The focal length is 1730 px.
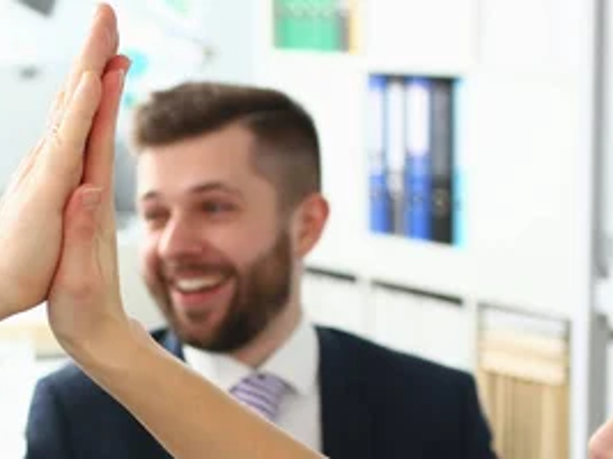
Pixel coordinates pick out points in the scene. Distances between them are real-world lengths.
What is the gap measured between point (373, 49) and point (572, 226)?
0.76m

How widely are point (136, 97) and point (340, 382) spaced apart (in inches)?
97.8

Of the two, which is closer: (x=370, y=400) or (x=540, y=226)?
(x=370, y=400)

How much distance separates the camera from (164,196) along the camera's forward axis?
2392mm

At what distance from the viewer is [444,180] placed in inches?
153

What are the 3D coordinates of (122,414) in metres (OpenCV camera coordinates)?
(-0.23, 0.23, 2.16)

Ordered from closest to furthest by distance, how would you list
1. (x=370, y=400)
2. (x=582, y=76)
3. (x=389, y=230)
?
1. (x=370, y=400)
2. (x=582, y=76)
3. (x=389, y=230)

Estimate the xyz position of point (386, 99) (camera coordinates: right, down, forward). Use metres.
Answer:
(0.18, -0.30, 3.99)

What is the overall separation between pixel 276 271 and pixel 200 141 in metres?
0.21

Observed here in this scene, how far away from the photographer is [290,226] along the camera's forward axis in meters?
2.51

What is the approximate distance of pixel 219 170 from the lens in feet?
7.92

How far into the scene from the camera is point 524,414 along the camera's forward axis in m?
3.81

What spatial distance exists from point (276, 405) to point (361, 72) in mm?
1906

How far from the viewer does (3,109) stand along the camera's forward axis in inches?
194

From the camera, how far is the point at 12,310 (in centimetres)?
139

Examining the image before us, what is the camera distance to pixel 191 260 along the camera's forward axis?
237 centimetres

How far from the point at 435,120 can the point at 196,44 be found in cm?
96

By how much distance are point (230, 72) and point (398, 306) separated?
888mm

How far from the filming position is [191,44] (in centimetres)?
459

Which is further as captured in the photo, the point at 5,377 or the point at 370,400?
the point at 5,377

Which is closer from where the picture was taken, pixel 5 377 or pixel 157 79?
pixel 5 377

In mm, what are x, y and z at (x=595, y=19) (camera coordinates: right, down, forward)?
(557, -406, 3384)

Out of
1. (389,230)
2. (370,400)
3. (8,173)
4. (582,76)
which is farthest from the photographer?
(8,173)
